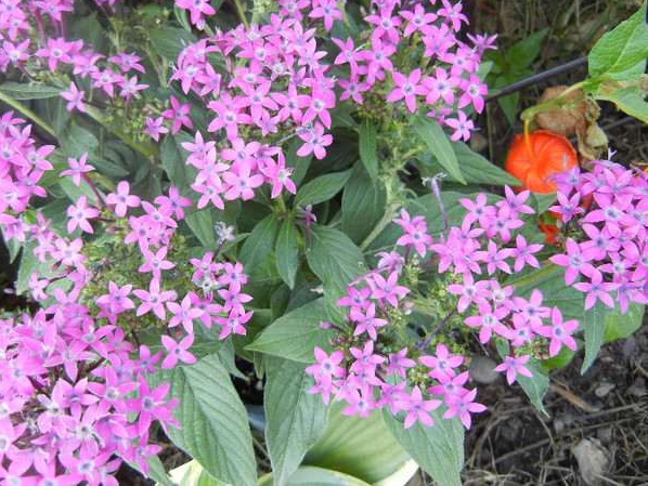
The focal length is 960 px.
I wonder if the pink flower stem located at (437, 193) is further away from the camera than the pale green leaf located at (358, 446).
no
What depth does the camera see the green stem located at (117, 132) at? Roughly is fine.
The camera is 48cm from the green stem located at (117, 132).
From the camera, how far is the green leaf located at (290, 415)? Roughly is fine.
Maybe 47cm.
